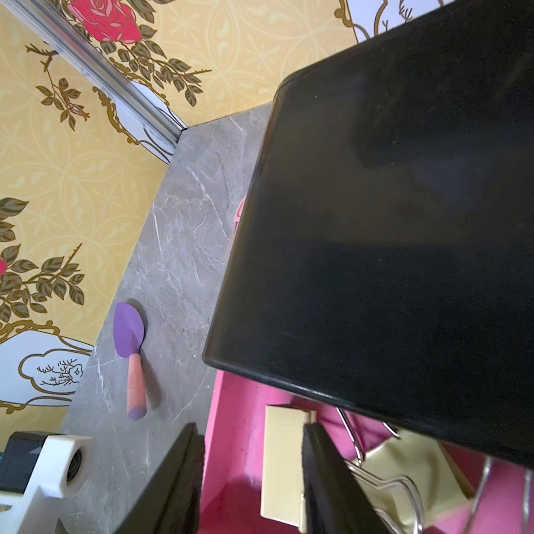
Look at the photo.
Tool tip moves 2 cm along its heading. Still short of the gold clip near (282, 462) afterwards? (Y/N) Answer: Y.
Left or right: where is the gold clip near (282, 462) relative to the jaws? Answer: Relative to the end effector, the gold clip near (282, 462) falls on the right.
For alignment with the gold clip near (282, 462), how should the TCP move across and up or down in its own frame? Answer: To line the gripper up with the gold clip near (282, 462) in its own frame, it should move 1.9 cm to the right and 7.4 cm down.
